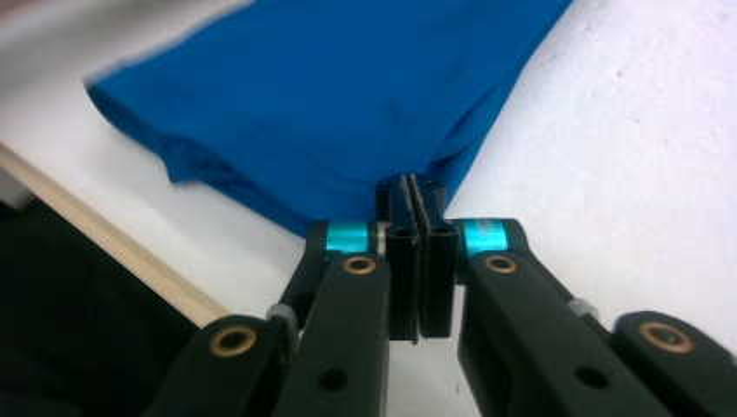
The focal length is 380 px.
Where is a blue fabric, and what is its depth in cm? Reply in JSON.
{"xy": [318, 96], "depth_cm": 17.9}
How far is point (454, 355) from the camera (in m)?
0.117
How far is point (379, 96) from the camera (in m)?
0.174
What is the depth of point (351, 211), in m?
0.137
